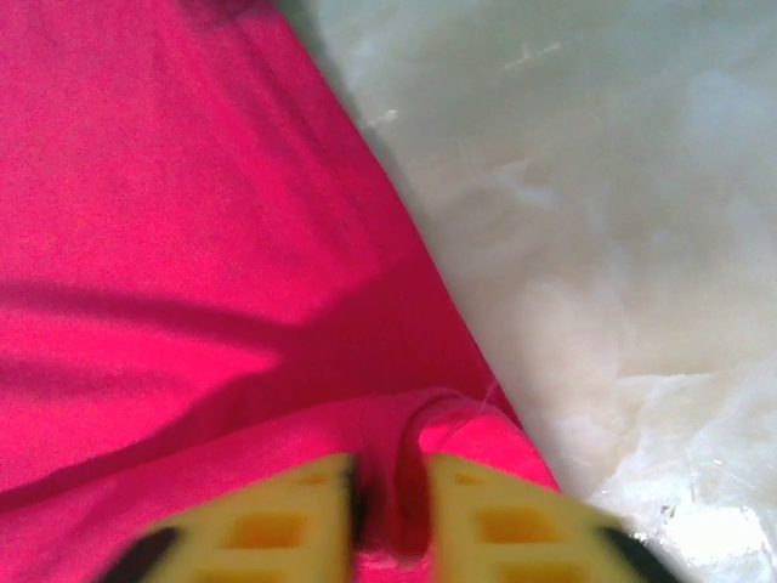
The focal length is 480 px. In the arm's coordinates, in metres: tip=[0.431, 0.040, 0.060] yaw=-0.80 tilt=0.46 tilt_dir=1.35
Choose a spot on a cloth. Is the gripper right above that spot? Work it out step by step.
Cloth: at (227, 312)
Where the gripper would land: (391, 477)
Error right in the image: about -0.062 m
Error up in the image: about 0.027 m
Image right, in the arm's axes = (cos(yaw), sin(yaw)) = (cos(-0.80), sin(-0.80)) = (0.697, -0.717)
Image up, in the arm's axes = (-sin(yaw), cos(yaw)) = (0.717, 0.697)
Move = error right * image right + error up * image up = -0.062 * (0.697, -0.717) + 0.027 * (0.717, 0.697) = (-0.024, 0.063) m
New position = tip + move = (0.431, 0.040) + (-0.024, 0.063) = (0.407, 0.103) m
Length of the move = sqrt((-0.024)^2 + 0.063^2) = 0.067 m
Lined up (within 0.02 m)? 0.067 >= 0.02, so no
